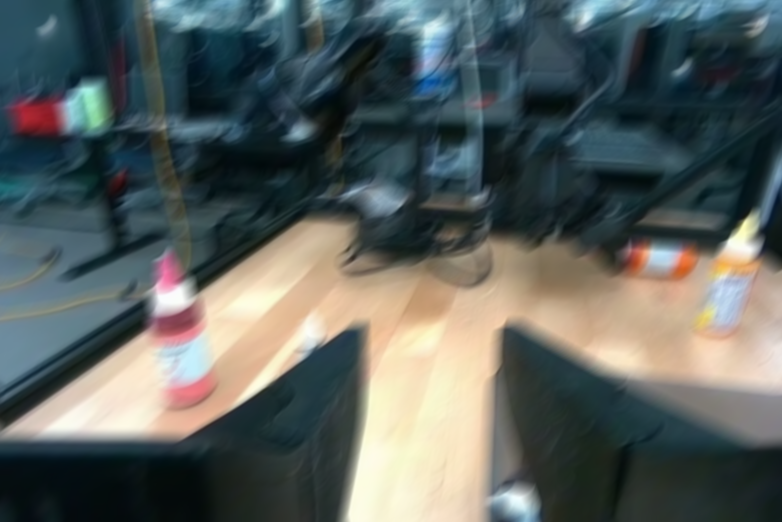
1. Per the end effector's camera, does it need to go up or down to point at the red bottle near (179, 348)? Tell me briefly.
Head down to aim at the red bottle near (179, 348).
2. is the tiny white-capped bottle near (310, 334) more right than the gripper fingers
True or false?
False.
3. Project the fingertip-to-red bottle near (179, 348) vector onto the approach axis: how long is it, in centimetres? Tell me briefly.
20.8 cm in the pointing direction.
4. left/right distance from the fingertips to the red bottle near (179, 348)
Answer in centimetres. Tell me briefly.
For the red bottle near (179, 348): 17.0 cm to the left.
